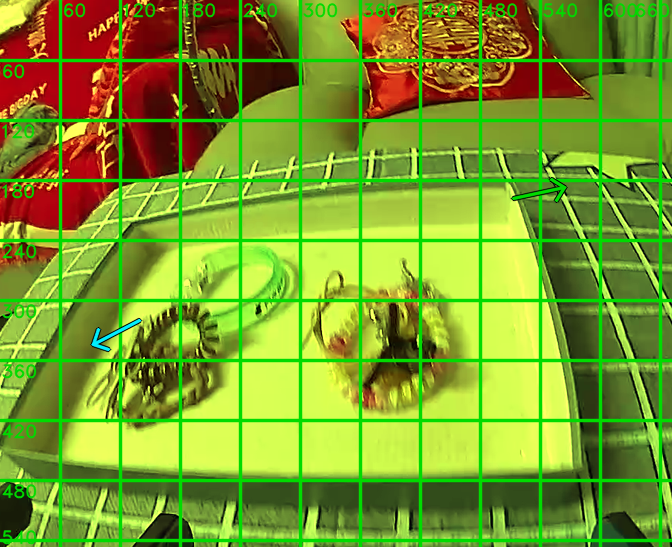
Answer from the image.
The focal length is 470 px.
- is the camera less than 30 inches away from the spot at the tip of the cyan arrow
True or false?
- True
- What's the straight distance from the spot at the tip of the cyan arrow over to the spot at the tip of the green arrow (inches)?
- The distance is about 14.8 inches.
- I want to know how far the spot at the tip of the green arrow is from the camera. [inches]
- 13.9 inches, roughly.
